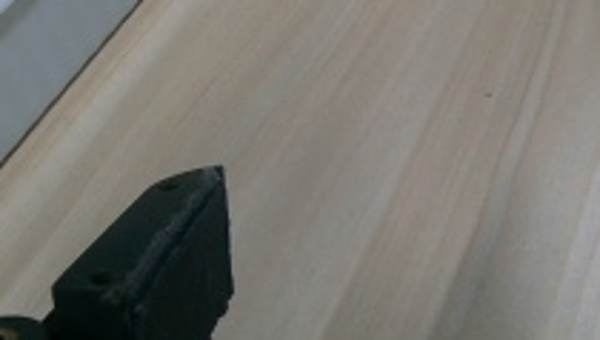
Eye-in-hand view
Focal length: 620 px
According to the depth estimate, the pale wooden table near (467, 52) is 176mm from the camera.
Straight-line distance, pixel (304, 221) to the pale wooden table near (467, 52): 70mm.
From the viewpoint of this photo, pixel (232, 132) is 167mm away.
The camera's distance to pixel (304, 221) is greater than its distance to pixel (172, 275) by 80mm.
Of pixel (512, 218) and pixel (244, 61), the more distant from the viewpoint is pixel (244, 61).
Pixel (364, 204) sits 156mm from the camera.
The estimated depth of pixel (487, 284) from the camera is 145mm.
